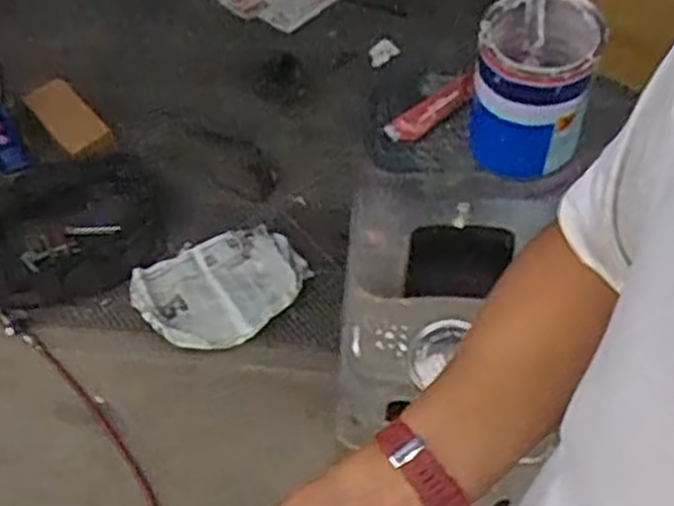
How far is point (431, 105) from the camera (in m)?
1.229
